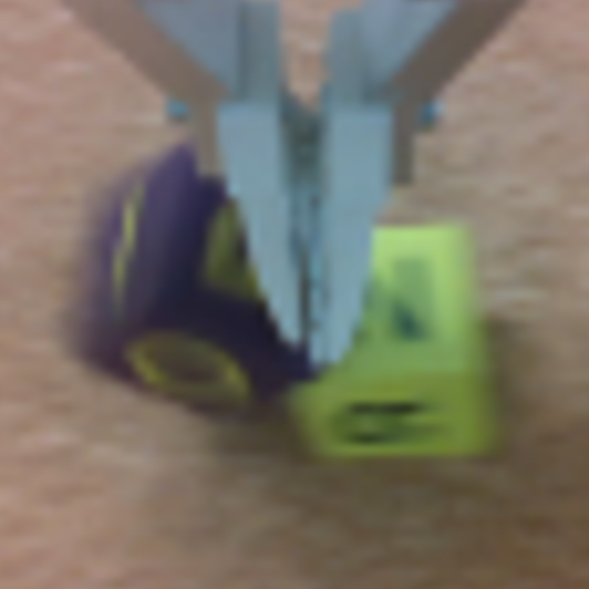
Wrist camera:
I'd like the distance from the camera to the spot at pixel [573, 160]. approximately 25 centimetres
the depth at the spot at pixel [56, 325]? approximately 25 centimetres
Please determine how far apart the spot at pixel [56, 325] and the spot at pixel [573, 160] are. approximately 13 centimetres
